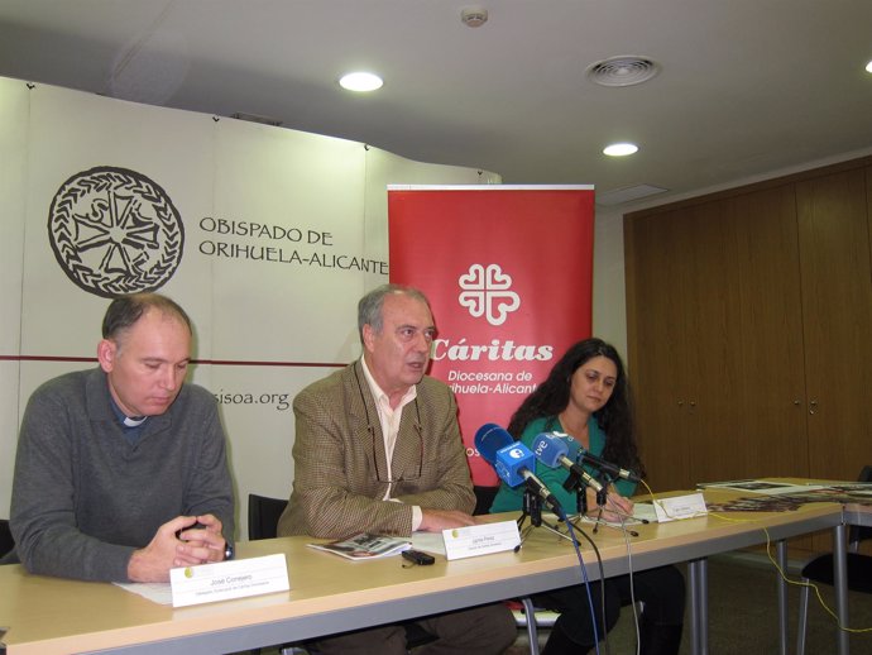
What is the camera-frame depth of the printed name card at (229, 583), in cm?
140.7
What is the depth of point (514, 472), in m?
1.880
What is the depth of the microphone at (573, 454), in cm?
185.9
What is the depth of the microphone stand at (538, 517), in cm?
187.6
